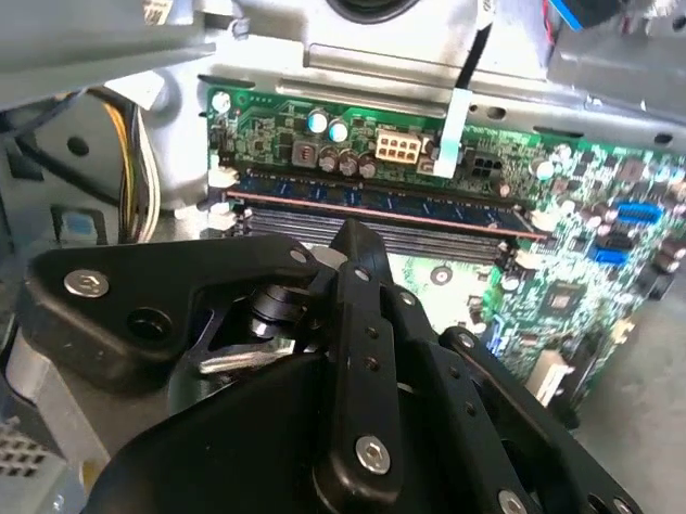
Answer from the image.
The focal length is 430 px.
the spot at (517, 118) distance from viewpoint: 20 centimeters
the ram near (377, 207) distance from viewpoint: 18 centimeters
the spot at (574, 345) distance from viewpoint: 26 centimeters
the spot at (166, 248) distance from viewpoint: 9 centimeters
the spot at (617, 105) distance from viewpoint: 15 centimeters
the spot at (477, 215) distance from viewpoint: 19 centimeters
